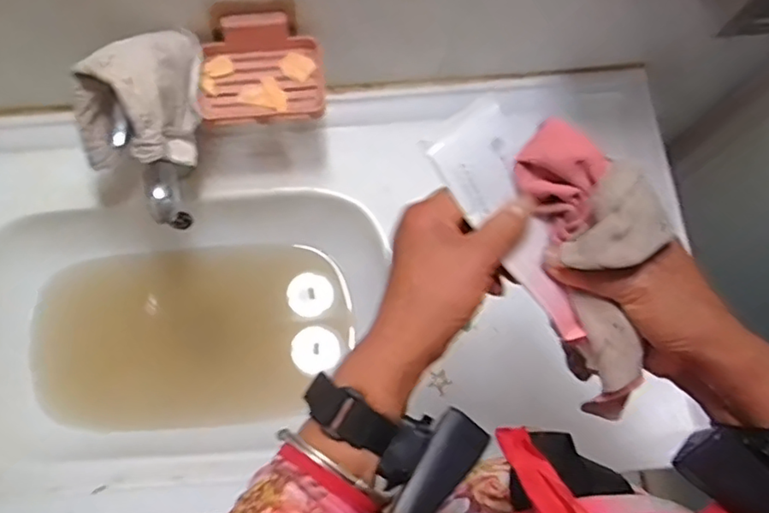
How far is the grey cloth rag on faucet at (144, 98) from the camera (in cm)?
57.2
